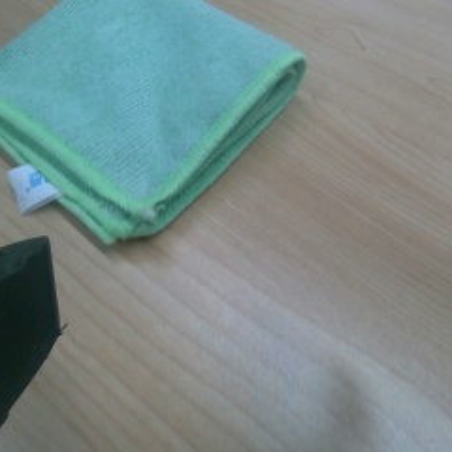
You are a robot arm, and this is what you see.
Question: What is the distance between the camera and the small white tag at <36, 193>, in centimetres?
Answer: approximately 17.1 cm

